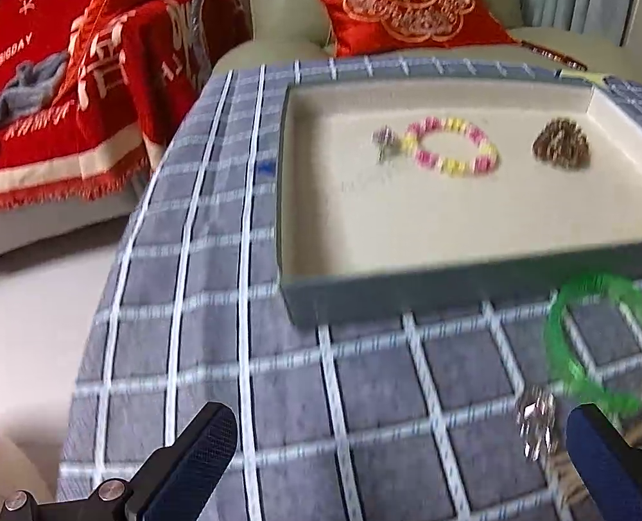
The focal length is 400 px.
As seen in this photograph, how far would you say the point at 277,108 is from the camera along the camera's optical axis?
35.2 centimetres

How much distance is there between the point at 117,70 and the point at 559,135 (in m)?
0.788

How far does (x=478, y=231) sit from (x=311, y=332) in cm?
10.8

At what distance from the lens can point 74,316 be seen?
3.094 feet

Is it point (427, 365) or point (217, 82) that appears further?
point (217, 82)

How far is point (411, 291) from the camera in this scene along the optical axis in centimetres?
16.4

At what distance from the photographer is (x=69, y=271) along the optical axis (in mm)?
1056

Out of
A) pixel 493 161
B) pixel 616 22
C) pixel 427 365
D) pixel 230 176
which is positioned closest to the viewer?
pixel 427 365

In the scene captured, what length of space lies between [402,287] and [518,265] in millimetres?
52

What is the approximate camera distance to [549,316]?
15.8 centimetres

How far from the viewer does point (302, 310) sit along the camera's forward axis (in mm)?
170

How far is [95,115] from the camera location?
68.3 cm

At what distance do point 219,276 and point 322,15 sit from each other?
34.83 inches

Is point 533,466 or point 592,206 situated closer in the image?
point 533,466

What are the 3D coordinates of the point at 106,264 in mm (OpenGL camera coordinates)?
(-638, 2, -1050)

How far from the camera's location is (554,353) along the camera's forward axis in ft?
0.484

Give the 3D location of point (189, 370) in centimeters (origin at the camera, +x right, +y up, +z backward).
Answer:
(-6.5, -5.0, -17.7)

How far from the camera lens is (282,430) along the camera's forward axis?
0.152 m

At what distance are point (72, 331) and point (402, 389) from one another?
3.448 feet

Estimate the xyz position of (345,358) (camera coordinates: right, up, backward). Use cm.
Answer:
(1.0, -4.3, -17.0)

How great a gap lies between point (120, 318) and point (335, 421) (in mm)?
133

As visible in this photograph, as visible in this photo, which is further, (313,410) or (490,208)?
(490,208)

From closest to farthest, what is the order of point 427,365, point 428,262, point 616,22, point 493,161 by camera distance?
1. point 427,365
2. point 428,262
3. point 493,161
4. point 616,22
